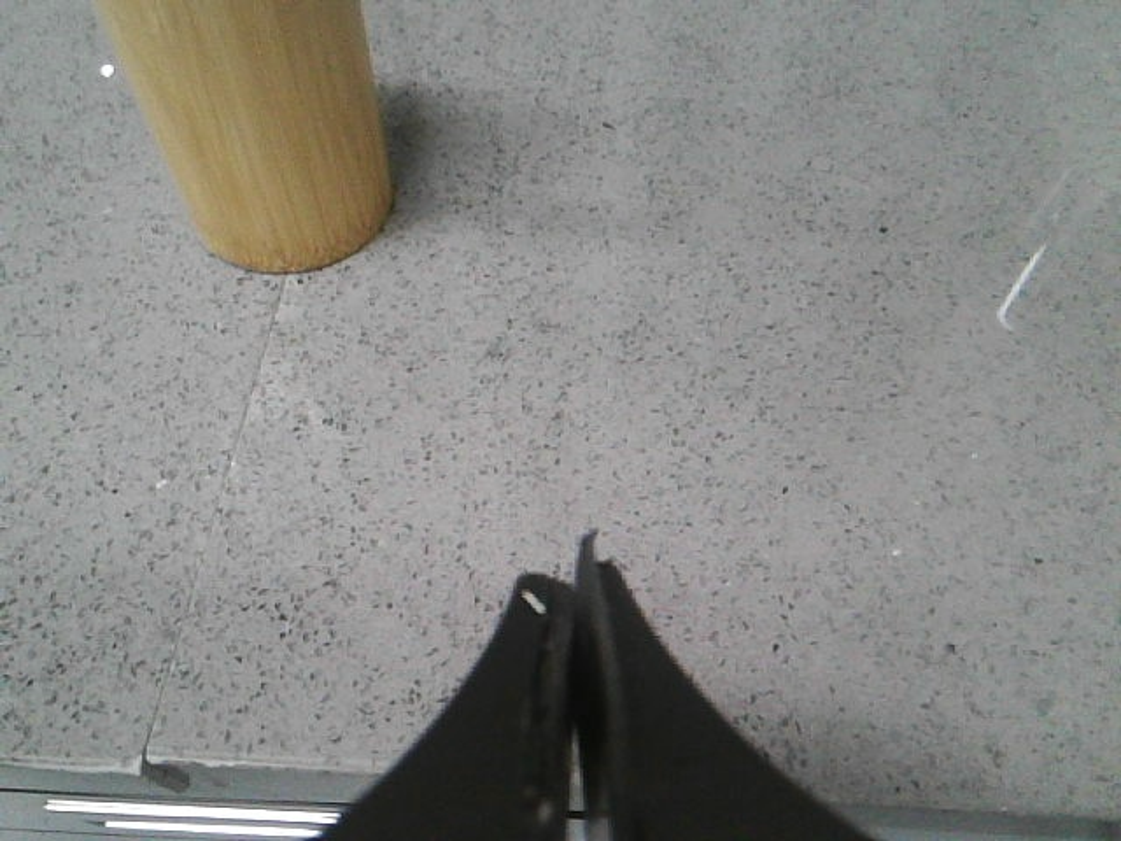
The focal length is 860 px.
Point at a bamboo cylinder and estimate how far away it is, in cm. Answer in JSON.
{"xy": [254, 88], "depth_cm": 26.6}
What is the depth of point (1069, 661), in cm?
25.9
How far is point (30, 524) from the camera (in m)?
0.28
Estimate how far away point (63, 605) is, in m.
0.26
